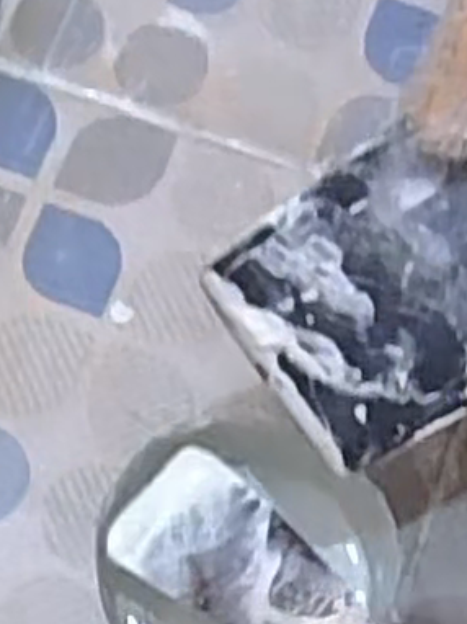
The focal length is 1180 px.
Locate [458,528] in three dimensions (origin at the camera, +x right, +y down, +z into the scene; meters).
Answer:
(0.091, 0.087, 0.470)

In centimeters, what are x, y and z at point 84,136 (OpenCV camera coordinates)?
(-6.5, -7.5, 52.8)

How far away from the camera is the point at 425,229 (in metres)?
0.330

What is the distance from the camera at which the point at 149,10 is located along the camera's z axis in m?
0.553

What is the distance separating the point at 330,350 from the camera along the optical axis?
34.3 cm

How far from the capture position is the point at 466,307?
0.331 m

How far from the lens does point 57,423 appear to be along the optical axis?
477 mm

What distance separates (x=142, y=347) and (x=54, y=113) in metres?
0.115

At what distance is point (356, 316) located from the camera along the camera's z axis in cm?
33.9

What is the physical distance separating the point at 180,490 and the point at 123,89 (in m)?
0.220

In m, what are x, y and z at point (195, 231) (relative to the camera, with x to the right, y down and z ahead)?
(-0.016, -0.034, 0.511)

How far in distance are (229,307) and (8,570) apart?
170 millimetres

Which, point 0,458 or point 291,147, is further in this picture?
point 291,147

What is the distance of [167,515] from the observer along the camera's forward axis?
38.4 centimetres

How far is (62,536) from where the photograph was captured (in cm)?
45.8

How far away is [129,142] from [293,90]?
0.253 feet

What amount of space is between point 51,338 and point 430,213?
0.698 feet

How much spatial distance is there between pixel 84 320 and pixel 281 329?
0.551 ft

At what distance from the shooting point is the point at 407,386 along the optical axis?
0.339m
